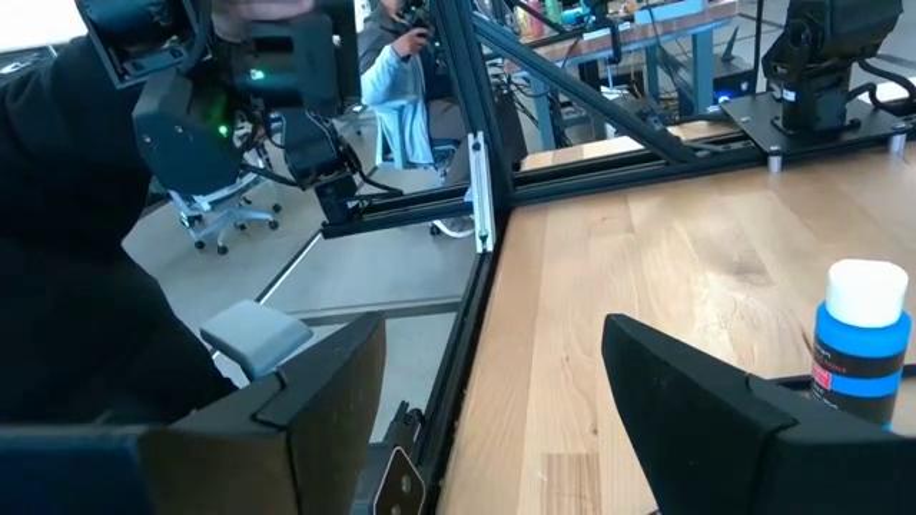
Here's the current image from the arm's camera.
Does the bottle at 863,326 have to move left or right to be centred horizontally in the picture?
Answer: left
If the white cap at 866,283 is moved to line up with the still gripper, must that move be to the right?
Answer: no
